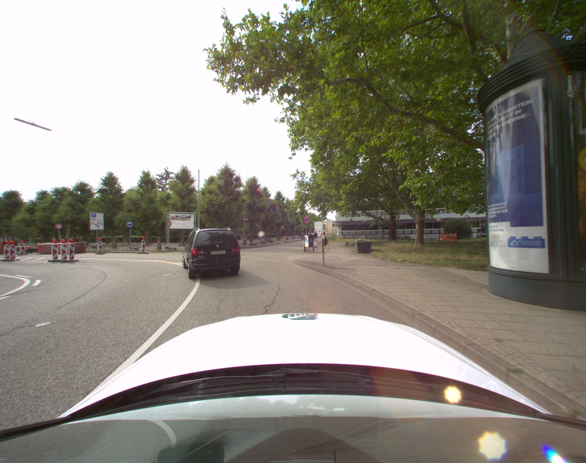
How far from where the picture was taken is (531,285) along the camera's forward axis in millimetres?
3919

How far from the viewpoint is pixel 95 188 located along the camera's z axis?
32270mm

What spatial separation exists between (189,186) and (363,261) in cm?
2596

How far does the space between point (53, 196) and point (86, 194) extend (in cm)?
692

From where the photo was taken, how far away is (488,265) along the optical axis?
4.77 meters

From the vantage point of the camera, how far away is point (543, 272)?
3.83 meters

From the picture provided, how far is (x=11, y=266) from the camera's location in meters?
13.5

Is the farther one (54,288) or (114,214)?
(114,214)

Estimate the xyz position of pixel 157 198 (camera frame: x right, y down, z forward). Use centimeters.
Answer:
(-1696, -379, 2664)

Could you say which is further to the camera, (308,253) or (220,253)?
(308,253)

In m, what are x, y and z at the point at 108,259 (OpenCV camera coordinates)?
(-13.91, 2.11, 16.20)

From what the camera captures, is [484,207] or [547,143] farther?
[484,207]

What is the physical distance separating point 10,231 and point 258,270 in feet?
229

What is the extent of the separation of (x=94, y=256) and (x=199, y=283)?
18.7m

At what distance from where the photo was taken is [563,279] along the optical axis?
3.71 m

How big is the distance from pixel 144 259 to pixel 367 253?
589 inches

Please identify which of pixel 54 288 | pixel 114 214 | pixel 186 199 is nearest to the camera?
pixel 54 288

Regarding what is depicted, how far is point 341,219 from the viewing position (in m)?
43.0

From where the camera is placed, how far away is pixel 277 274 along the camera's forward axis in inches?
310

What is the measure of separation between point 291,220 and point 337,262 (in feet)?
127

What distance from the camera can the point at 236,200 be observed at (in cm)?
2613

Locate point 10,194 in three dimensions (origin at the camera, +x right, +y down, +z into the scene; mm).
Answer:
(-60611, -7480, 46327)

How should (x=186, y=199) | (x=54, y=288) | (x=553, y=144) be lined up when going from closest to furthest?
(x=553, y=144)
(x=54, y=288)
(x=186, y=199)
